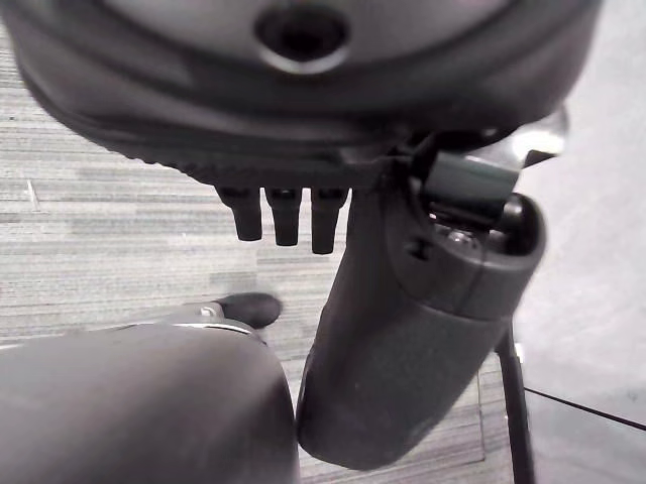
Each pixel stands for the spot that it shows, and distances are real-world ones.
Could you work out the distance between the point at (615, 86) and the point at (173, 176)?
It's about 0.820 meters.

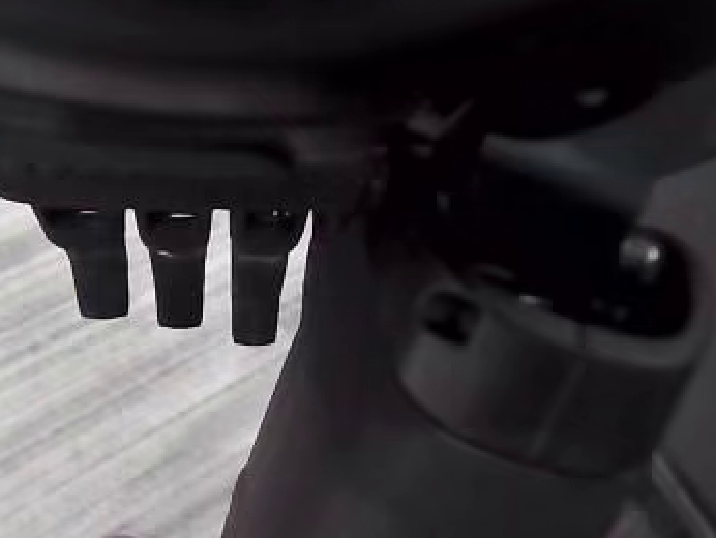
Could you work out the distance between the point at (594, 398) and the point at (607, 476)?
It's about 0.013 meters.

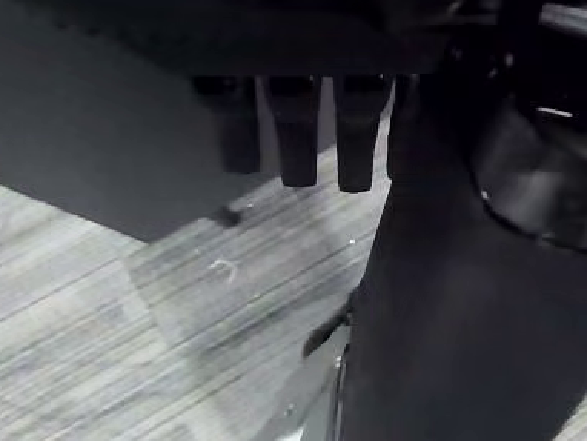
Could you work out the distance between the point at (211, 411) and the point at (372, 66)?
It's about 0.629 meters.

